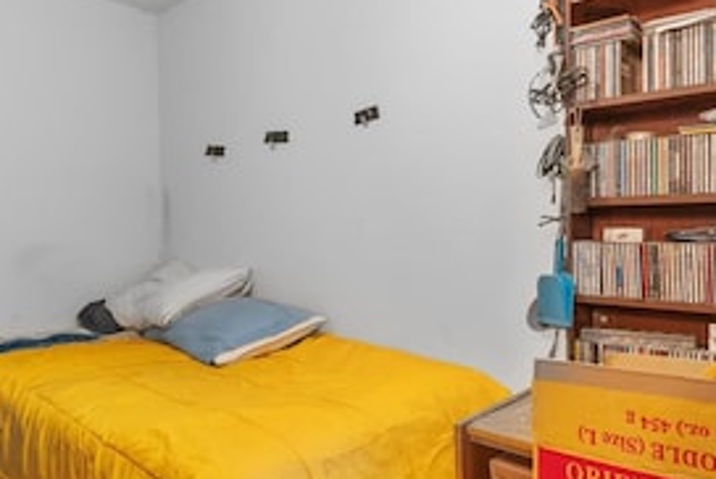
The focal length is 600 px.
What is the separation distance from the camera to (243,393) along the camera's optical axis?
72.3 inches

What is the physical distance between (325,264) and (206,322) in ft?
1.85

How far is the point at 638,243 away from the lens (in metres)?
1.64

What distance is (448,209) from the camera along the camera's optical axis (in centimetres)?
220

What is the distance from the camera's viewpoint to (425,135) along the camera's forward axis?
7.41ft

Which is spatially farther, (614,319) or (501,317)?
(501,317)

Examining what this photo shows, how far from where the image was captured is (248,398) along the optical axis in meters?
1.77

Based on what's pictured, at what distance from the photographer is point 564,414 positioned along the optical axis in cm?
76

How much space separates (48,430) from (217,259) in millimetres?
1538

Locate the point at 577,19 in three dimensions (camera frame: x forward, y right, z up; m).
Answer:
(1.77, 0.61, 0.63)

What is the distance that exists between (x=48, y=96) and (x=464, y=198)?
2152mm

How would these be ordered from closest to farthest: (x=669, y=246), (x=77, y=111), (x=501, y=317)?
(x=669, y=246) < (x=501, y=317) < (x=77, y=111)

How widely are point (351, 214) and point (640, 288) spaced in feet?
3.92

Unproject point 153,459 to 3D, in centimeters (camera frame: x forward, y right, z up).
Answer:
(134, -48, -50)

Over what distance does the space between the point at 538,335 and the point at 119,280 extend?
226cm

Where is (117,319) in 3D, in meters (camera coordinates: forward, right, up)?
(2.74, -1.16, -0.38)

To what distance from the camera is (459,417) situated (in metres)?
1.80

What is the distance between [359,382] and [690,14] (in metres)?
1.38

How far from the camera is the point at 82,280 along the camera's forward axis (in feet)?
9.94

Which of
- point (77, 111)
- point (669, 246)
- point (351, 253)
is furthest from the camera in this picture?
point (77, 111)

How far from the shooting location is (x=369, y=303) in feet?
8.03

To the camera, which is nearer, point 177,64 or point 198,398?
point 198,398

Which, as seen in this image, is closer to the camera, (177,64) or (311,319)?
(311,319)
